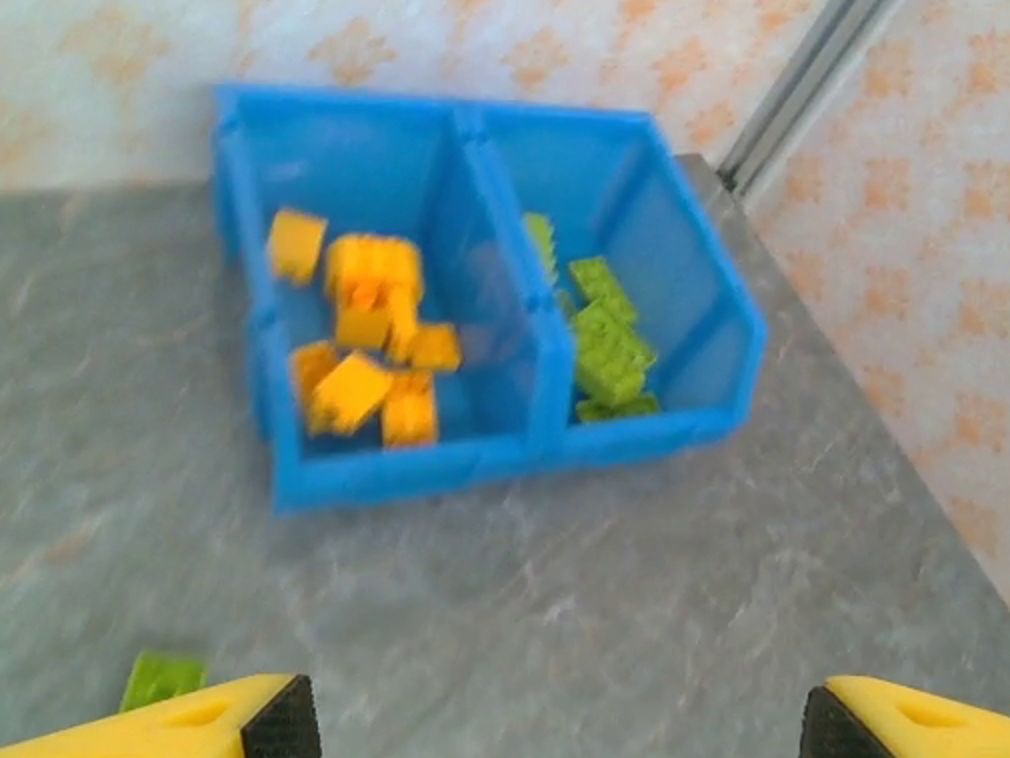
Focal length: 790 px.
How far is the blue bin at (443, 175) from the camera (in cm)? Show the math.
True size ≈ 24.6 cm
Edge pixels: (462, 102), (523, 473)
Apparent size = √((523 − 462)² + (473 − 102)²) = 376 px
Distance from the camera = focal length × true size / apparent size = 790 × 24.6 / 376 = 51.7 cm
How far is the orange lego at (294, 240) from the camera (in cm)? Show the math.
True size ≈ 4.4 cm
Edge pixels: (284, 276), (303, 213)
Apparent size = √((303 − 284)² + (276 − 213)²) = 66 px
Distance from the camera = focal length × true size / apparent size = 790 × 4.4 / 66 = 52.7 cm
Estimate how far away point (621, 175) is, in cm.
60.6
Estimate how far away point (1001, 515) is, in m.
0.655
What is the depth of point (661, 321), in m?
0.593
